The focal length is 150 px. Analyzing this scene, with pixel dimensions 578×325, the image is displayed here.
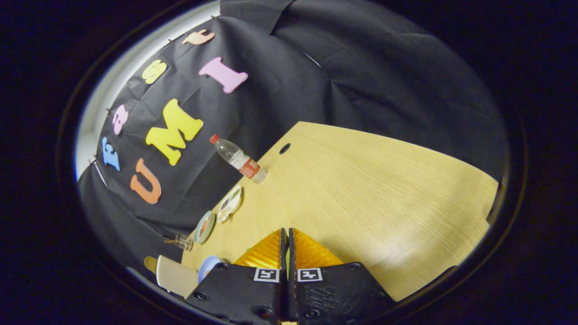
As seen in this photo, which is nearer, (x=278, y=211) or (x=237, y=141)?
(x=278, y=211)

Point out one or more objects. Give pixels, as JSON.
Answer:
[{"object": "leafy greens", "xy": [286, 261]}]

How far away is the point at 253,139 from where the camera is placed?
0.783m

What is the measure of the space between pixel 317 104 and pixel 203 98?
0.671 metres

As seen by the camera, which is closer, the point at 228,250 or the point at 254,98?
the point at 228,250

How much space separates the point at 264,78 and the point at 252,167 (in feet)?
2.006

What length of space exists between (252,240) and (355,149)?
1.070 ft

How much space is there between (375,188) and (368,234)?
8.1 cm

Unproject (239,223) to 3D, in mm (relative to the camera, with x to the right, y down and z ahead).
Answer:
(-165, 205, 388)

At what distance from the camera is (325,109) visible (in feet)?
2.653

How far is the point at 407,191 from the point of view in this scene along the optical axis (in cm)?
14.7

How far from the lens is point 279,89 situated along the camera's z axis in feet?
2.360

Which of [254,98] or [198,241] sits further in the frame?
[254,98]

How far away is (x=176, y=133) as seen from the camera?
2.049ft

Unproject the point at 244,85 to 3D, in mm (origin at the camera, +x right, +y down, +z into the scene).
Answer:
(-275, -510, 661)

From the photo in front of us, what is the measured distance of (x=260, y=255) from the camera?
0.085 meters

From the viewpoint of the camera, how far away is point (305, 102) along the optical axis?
773mm

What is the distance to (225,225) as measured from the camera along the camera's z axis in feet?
1.433
